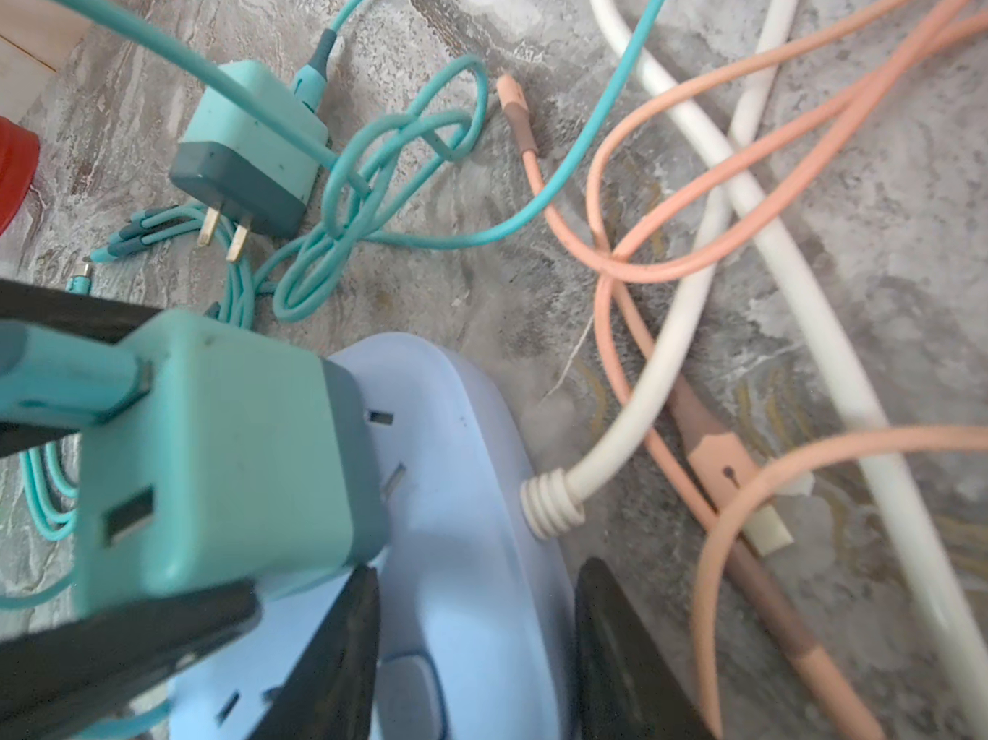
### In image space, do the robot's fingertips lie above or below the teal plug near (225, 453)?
Below.

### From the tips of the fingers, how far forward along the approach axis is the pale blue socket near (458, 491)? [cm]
1.1 cm.

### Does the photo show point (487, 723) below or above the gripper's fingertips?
Below.

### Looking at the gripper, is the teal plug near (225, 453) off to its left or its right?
Left.

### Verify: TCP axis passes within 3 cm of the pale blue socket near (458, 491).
Yes.

